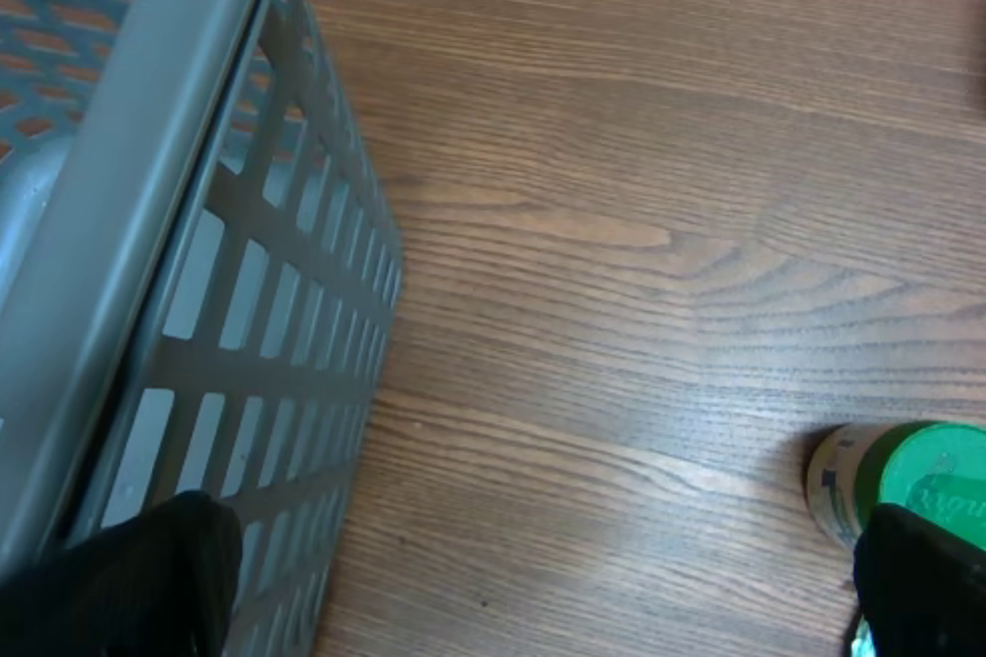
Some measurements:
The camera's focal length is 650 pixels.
> need to line up on the grey plastic lattice basket seen at 147,237, how much each way
Tell me briefly.
Just 2.0in to the left and 1.7in up.
> Distance of the grey plastic lattice basket seen at 147,237 from the lens? Tell me briefly.
The depth is 3.3in.
